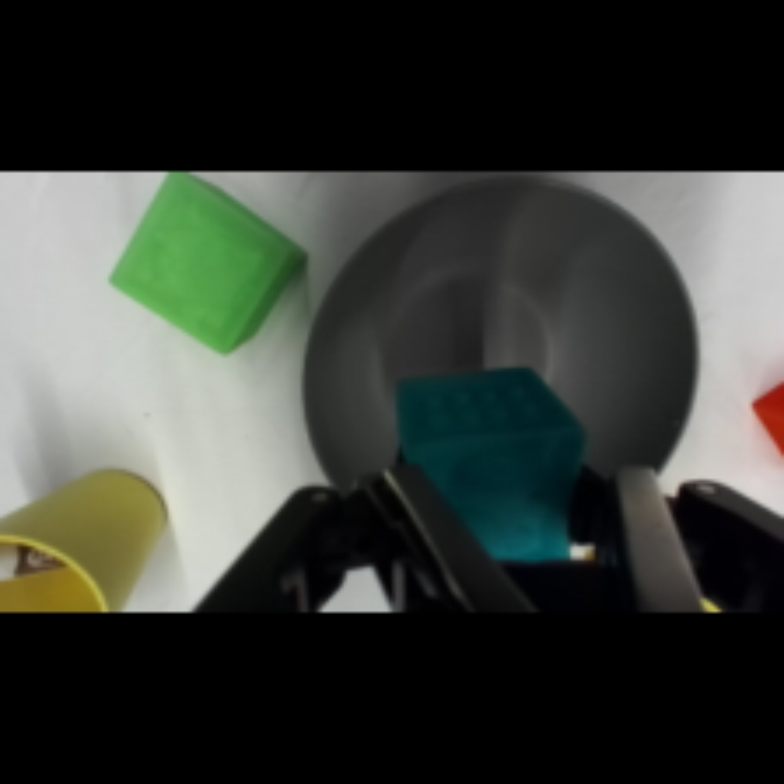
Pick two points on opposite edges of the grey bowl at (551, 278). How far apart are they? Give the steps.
Actual size ≈ 16.6 cm
Edge pixels: (312, 339), (693, 319)
Size in the image = √((693 - 312)² + (339 - 319)²) = 382 px
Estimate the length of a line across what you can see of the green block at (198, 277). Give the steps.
Actual size ≈ 5.5 cm
Edge pixels: (172, 319), (244, 207)
Size in the image = √((244 - 172)² + (319 - 207)²) = 133 px
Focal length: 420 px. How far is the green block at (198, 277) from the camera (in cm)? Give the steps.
Distance from the camera = focal length · actual size / size in the image = 420 · 5.5 / 133 = 17.4 cm
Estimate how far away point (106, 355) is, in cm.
23.5
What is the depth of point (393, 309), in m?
0.234
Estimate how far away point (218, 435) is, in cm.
25.2
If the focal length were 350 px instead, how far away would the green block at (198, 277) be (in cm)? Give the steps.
Distance from the camera = focal length · actual size / size in the image = 350 · 5.5 / 133 = 14.5 cm
